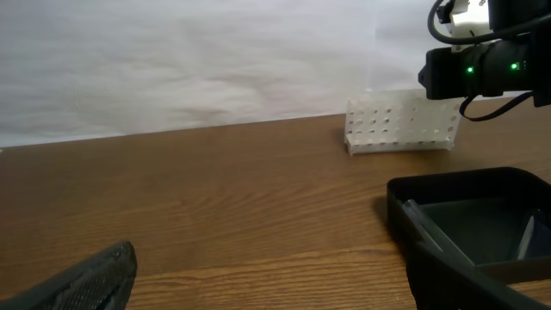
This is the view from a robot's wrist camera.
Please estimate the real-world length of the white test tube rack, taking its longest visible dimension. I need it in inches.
7.5 in
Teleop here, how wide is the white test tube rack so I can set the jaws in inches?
4.2 in
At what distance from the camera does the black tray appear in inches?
13.9 in
